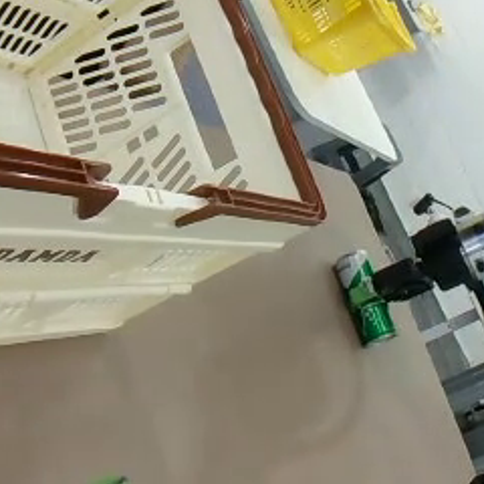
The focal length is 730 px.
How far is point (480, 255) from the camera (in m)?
0.977
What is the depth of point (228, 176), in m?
0.520
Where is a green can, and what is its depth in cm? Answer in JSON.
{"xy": [366, 305], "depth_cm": 101.9}
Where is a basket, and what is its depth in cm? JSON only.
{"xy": [333, 11], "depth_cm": 156.6}
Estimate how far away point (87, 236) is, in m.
0.332
